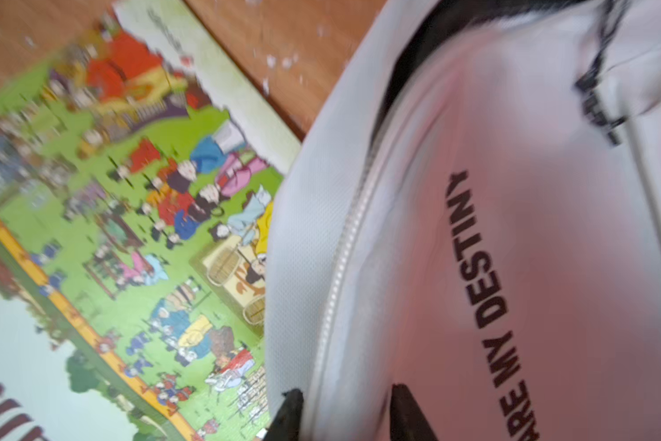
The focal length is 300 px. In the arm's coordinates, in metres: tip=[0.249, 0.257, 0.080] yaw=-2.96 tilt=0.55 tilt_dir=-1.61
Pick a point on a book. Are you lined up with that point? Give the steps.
Book: pixel (108, 175)
Where the gripper would land: (345, 401)
Offset right in the picture ≈ -0.104 m
Offset up in the picture ≈ 0.077 m
Picture right, in the arm's axes = (cos(yaw), sin(yaw)) = (cos(-2.96), sin(-2.96)) = (-0.984, -0.181)
Picture up, in the arm's axes = (-sin(yaw), cos(yaw)) = (0.181, -0.984)
Move = offset right × picture right + offset up × picture up = -0.104 × (-0.984, -0.181) + 0.077 × (0.181, -0.984) = (0.116, -0.057) m
Target = tip + move = (0.249, 0.257) + (0.116, -0.057) = (0.365, 0.200) m
Distance to move = √(0.116² + (-0.057)²) = 0.129 m
Lined up (within 0.02 m)? 0.129 ≥ 0.02, so no
